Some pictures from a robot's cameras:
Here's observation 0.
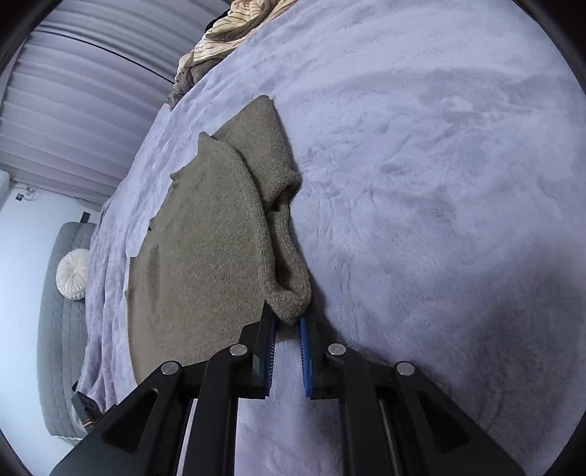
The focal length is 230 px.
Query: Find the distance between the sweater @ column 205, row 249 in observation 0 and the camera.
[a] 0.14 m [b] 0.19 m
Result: b
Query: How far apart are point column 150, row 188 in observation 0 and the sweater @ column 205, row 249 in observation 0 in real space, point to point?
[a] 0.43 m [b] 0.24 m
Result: a
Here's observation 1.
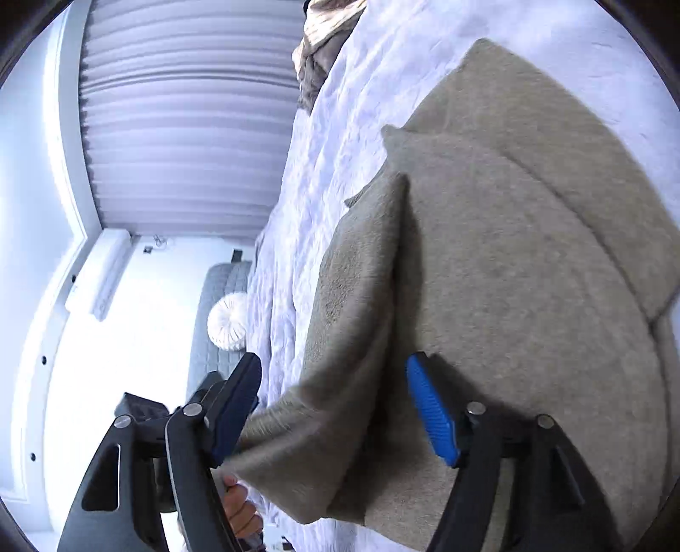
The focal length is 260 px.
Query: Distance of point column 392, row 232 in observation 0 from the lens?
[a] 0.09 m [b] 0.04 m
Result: a
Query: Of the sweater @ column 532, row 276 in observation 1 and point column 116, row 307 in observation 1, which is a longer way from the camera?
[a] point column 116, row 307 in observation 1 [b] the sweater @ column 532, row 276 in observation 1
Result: a
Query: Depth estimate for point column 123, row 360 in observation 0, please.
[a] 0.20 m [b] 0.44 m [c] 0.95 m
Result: b
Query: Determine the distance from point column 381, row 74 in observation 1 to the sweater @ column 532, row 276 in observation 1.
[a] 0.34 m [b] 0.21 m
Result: b
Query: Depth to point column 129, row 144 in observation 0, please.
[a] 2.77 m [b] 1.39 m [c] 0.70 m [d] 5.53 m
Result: b
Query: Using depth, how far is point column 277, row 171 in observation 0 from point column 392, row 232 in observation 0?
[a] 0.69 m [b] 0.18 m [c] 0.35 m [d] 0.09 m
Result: d
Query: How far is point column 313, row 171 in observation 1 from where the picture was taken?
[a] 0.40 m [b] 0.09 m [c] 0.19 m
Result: a
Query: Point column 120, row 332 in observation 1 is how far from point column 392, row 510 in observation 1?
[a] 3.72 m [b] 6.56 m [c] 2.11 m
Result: c
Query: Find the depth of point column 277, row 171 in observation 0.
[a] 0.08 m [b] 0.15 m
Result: b
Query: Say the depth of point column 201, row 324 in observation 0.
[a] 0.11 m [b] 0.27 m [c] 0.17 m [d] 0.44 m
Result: c
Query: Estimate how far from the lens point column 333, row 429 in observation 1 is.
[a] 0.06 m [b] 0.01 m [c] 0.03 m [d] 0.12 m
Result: d
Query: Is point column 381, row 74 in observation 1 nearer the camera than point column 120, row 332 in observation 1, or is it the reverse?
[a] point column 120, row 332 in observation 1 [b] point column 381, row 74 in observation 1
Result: b
